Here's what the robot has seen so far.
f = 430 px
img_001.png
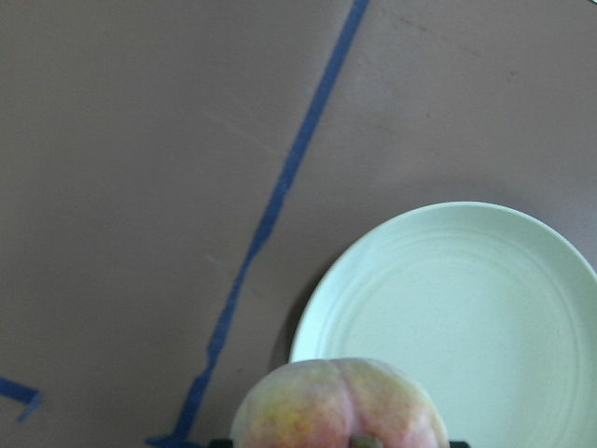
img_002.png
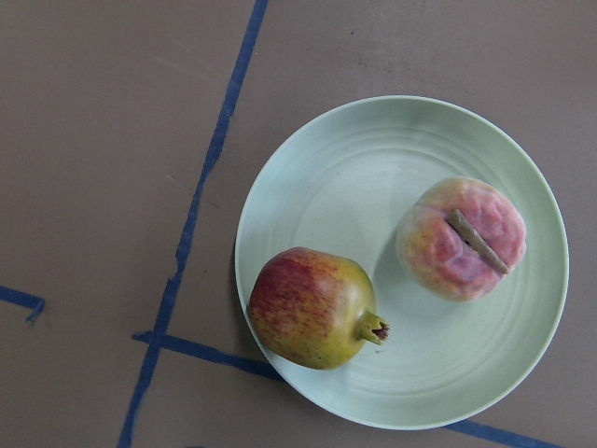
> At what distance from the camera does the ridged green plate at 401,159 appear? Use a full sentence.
From the look of it, the ridged green plate at 401,159 is 32.2 centimetres from the camera.
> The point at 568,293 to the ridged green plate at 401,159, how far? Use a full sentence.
Measured in 3D, the distance from the point at 568,293 to the ridged green plate at 401,159 is 15.9 centimetres.
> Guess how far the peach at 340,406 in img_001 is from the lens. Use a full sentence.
In camera coordinates, the peach at 340,406 in img_001 has a depth of 13.2 centimetres.
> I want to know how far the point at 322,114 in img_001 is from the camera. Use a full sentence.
The point at 322,114 in img_001 appears at a camera distance of 28.1 centimetres.
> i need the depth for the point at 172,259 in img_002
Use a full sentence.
The camera depth at the point at 172,259 in img_002 is 32.5 centimetres.
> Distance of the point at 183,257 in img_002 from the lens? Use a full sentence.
The depth of the point at 183,257 in img_002 is 32.5 centimetres.
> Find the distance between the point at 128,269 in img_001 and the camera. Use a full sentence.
Measured from the camera, the point at 128,269 in img_001 is 26.3 centimetres away.
